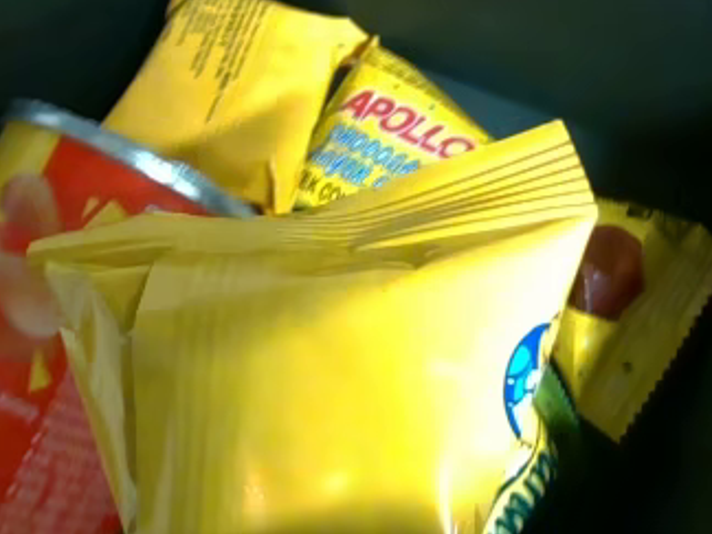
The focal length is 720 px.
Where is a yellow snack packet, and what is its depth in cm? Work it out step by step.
Position in the image: (225, 95)
Edges: (159, 40), (314, 118)
Span in pixels = √((314 - 159)² + (118 - 40)²) = 174 px
Actual span ≈ 4.4 cm
Distance = focal length · actual span / span in pixels = 720 · 4.4 / 174 = 18.2 cm
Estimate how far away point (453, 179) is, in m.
0.08
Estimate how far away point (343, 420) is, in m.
0.07
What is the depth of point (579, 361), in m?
0.16
